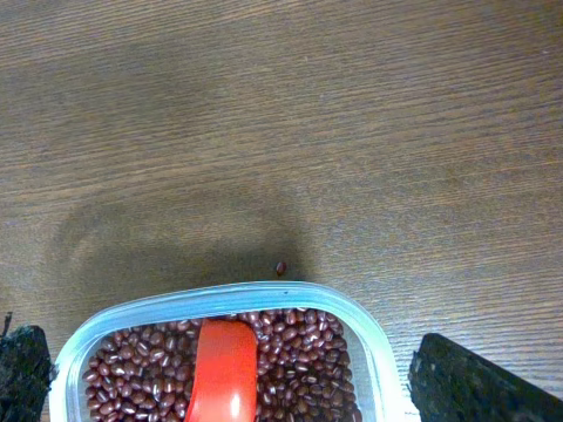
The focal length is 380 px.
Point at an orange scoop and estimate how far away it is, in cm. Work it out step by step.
Pixel: (224, 387)
Endpoints: (195, 370), (256, 373)
Apparent size = √((256 - 195)² + (373 - 370)²) = 61 px
Real size ≈ 3.0 cm
Depth = focal length × real size / apparent size = 380 × 3.0 / 61 = 18.7 cm
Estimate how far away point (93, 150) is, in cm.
25.8
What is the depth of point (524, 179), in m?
0.233
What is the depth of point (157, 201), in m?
0.253
